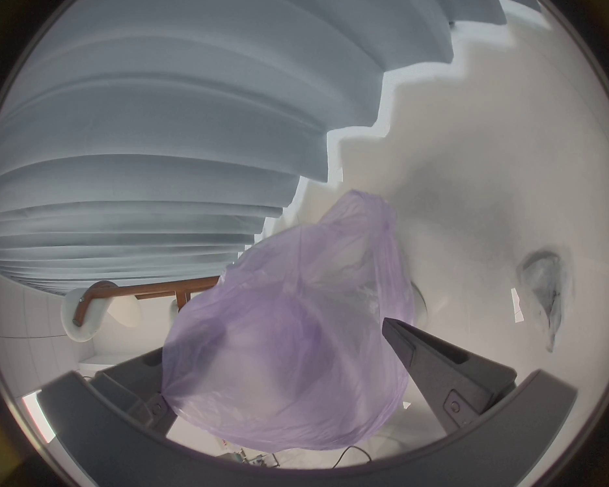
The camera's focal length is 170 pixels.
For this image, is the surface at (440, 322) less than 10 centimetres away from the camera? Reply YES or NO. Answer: NO
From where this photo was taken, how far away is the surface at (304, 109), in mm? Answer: The camera is 302 millimetres from the surface at (304, 109).
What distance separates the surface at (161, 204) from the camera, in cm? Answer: The surface at (161, 204) sits about 36.6 centimetres away.
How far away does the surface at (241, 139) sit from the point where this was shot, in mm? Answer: Around 286 millimetres.
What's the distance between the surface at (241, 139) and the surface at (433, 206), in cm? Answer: Looks like 37.7 centimetres.
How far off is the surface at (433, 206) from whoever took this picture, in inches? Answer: I'd estimate 9.6 inches.
